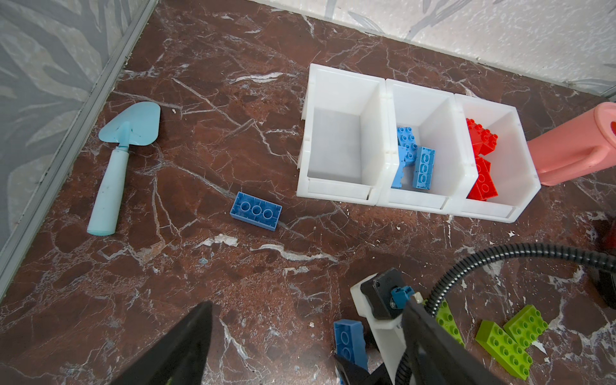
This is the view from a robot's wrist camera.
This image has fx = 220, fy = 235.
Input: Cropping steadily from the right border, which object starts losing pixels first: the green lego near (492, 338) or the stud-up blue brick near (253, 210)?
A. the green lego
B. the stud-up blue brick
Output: A
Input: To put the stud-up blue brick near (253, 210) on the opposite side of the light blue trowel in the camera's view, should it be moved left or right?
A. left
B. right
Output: A
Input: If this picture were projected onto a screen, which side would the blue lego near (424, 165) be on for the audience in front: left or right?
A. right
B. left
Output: A
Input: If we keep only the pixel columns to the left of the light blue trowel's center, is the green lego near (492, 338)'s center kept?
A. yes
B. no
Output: B
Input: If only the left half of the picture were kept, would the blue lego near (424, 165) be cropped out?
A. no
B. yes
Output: B
